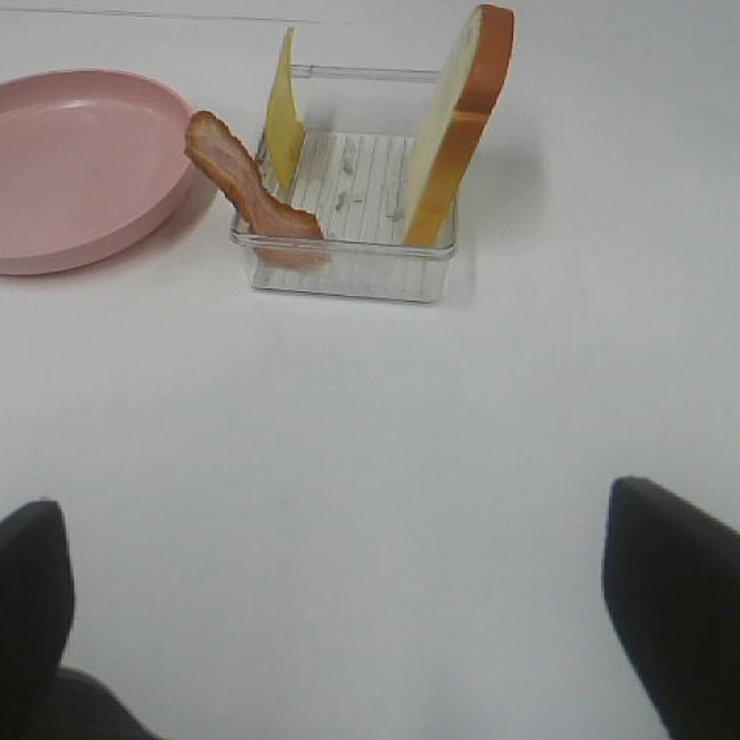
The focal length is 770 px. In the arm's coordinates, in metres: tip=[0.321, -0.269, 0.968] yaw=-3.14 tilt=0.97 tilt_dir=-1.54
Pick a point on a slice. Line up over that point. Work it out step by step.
Slice: pixel (474, 73)
Where the gripper would land: below the image
Offset right in the image ≈ 0.078 m
Offset up in the image ≈ 0.302 m
Image right, in the arm's axes = (cos(yaw), sin(yaw)) = (cos(-3.14), sin(-3.14)) = (-1.000, -0.002)
Image up, in the arm's axes = (-sin(yaw), cos(yaw)) = (0.002, -1.000)
Move = offset right * image right + offset up * image up = 0.078 * (-1.000, -0.002) + 0.302 * (0.002, -1.000) = (-0.077, -0.302) m
Goal = tip + move = (0.321, -0.269) + (-0.077, -0.302) = (0.244, -0.571) m
Distance to move = sqrt((-0.077)^2 + (-0.302)^2) = 0.312 m
Lined up to begin with (within 0.02 m)? 0.312 >= 0.02, so no
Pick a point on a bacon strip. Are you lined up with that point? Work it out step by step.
Bacon strip: pixel (218, 153)
Where the gripper would land: below the image
Offset right in the image ≈ -0.061 m
Offset up in the image ≈ 0.296 m
Image right, in the arm's axes = (cos(yaw), sin(yaw)) = (cos(-3.14), sin(-3.14)) = (-1.000, -0.002)
Image up, in the arm's axes = (-sin(yaw), cos(yaw)) = (0.002, -1.000)
Move = offset right * image right + offset up * image up = -0.061 * (-1.000, -0.002) + 0.296 * (0.002, -1.000) = (0.062, -0.296) m
Goal = tip + move = (0.321, -0.269) + (0.062, -0.296) = (0.383, -0.565) m
Distance to move = sqrt(0.062^2 + (-0.296)^2) = 0.302 m
Lined up (within 0.02 m)? 0.302 >= 0.02, so no
